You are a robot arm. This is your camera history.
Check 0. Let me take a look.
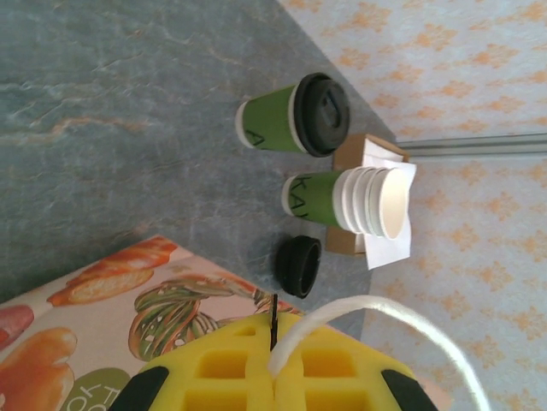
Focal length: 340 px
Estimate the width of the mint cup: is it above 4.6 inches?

No.

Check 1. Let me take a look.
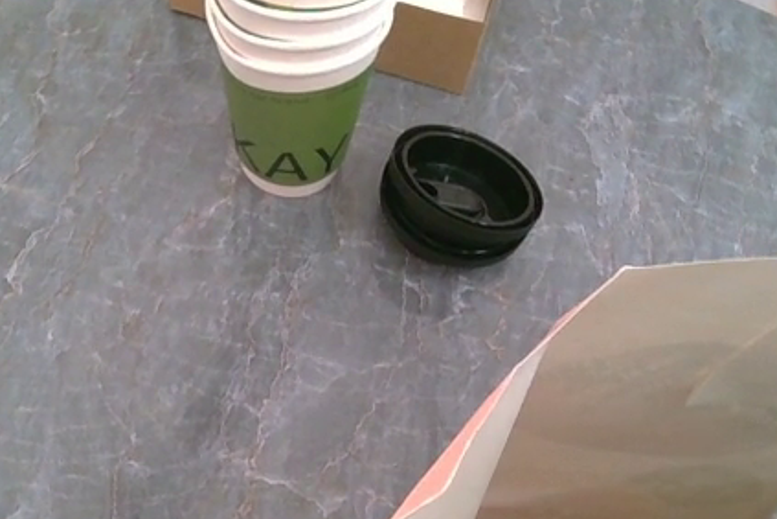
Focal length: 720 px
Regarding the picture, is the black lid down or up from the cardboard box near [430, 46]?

Down.

